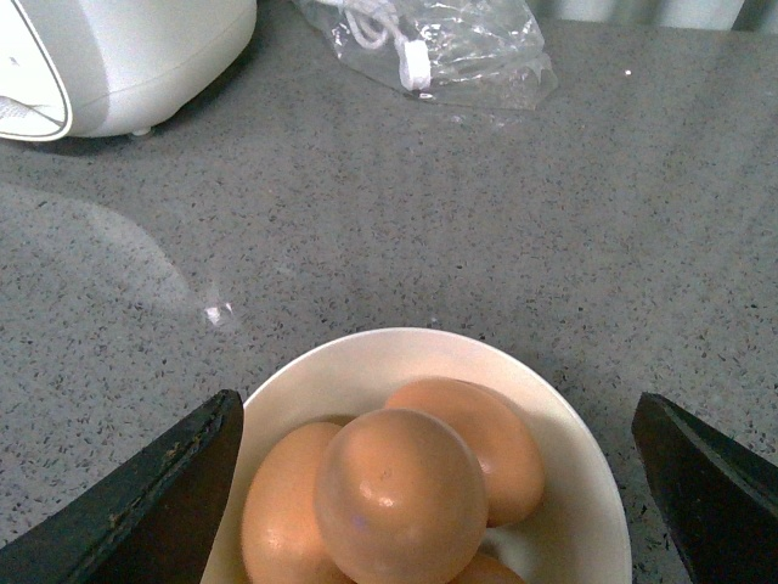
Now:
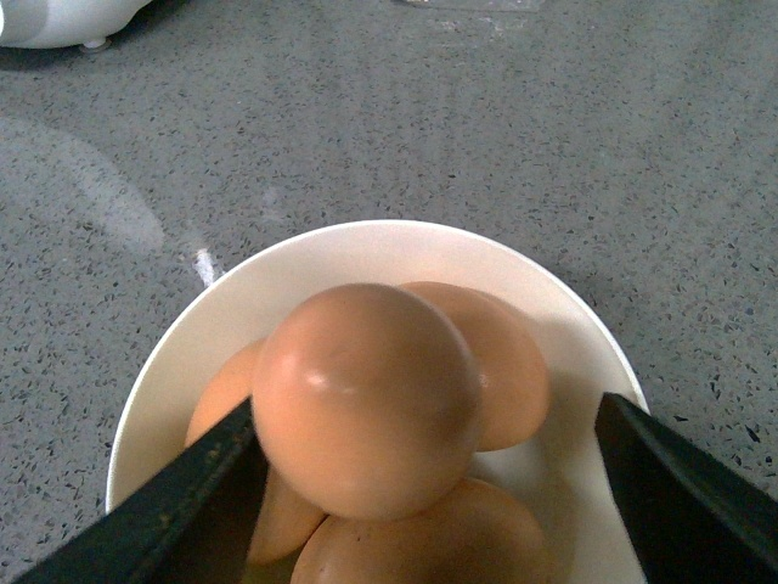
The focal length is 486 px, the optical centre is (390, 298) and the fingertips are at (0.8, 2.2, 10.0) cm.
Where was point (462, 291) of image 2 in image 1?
[466, 387]
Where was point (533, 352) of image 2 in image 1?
[528, 444]
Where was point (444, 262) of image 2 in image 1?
[451, 362]
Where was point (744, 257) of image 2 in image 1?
[713, 348]
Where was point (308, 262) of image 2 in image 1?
[339, 363]
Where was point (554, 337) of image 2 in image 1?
[547, 430]
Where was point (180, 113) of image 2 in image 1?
[218, 200]
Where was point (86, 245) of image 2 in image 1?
[138, 324]
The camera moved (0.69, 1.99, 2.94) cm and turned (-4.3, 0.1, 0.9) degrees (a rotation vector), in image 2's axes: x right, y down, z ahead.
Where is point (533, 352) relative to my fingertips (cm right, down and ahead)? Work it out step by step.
Match in image 1: (528, 444)
Lens distortion: small
Corrected for the turn = (528, 444) rotated by (4.3, -0.1, -0.9) degrees = (526, 403)
Parallax in y = 403 − 352 = 51 px
Pixels from centre = 403 − 298 = 105 px
Depth = (focal length × move down − pixels from centre × move ahead) ÷ parallax = (486 × 1.99 − 105 × 2.94) ÷ 51 = (967.14 − 308.7) ÷ 51 = 658.44 ÷ 51 = 12.9 cm
Right of the camera = (x − centre x) × depth ÷ focal length = (533 − 390) × 12.9 ÷ 486 = 3.8 cm
Down from the camera = (y − centre y) × depth ÷ focal length = (352 − 298) × 12.9 ÷ 486 = 1.4 cm
Offset = (right, down, depth) − fingertips = (3.8, 1.4, 12.9) − (0.8, 2.2, 10.0) = (3.0, -0.8, 2.9) cm
Between the fingers? no
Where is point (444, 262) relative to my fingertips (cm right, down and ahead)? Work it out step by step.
Match in image 1: (451, 362)
Lens distortion: small
Corrected for the turn = (451, 362) rotated by (4.3, -0.1, -0.9) degrees = (450, 324)
Parallax in y = 324 − 262 = 62 px
Pixels from centre = 324 − 298 = 26 px
Depth = (focal length × move down − pixels from centre × move ahead) ÷ parallax = (486 × 1.99 − 26 × 2.94) ÷ 62 = (967.14 − 76.44) ÷ 62 = 890.7 ÷ 62 = 14.4 cm
Right of the camera = (x − centre x) × depth ÷ focal length = (444 − 390) × 14.4 ÷ 486 = 1.6 cm
Down from the camera = (y − centre y) × depth ÷ focal length = (262 − 298) × 14.4 ÷ 486 = -1.1 cm
Offset = (right, down, depth) − fingertips = (1.6, -1.1, 14.4) − (0.8, 2.2, 10.0) = (0.8, -3.3, 4.4) cm
Between the fingers? no
